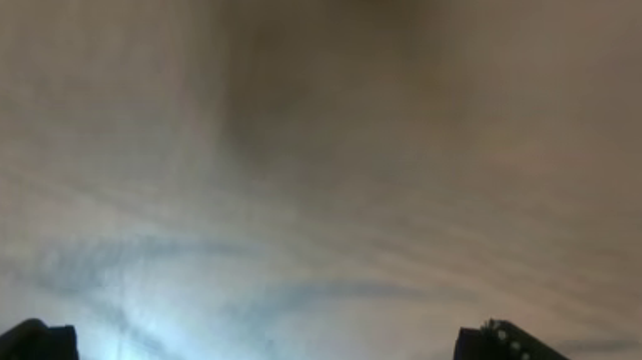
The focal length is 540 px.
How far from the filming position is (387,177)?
0.289 meters

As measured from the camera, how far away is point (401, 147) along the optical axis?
29.0 cm

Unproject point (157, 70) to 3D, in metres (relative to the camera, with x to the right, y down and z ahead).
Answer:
(-0.084, -0.056, 0.269)

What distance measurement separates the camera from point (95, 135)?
0.264 m

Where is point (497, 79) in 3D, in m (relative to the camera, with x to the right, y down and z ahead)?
(0.094, -0.054, 0.299)

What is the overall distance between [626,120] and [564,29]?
0.199 feet

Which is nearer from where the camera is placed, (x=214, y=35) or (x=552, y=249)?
(x=214, y=35)

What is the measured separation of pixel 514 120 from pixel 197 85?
0.557 feet

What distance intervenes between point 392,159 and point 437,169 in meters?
0.025

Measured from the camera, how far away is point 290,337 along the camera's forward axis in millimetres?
282

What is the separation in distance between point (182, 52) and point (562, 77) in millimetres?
205

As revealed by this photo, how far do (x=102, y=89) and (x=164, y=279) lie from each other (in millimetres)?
102

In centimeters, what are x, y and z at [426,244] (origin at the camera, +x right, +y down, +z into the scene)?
(5.4, 3.4, 29.3)

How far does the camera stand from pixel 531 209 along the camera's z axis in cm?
30.2

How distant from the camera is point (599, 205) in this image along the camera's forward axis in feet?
1.013

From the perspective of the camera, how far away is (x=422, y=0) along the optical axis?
292mm

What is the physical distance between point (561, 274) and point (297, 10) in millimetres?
199

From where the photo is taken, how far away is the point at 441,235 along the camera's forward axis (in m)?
0.294

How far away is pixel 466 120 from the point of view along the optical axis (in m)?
0.296

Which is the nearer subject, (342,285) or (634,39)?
(342,285)
